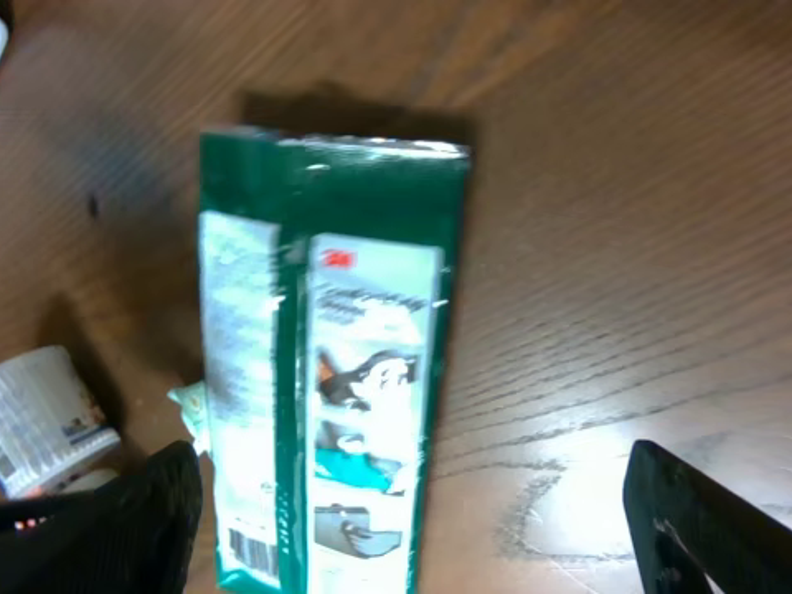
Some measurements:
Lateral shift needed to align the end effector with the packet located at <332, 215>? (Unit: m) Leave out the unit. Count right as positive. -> -0.035
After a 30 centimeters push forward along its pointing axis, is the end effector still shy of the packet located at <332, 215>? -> no
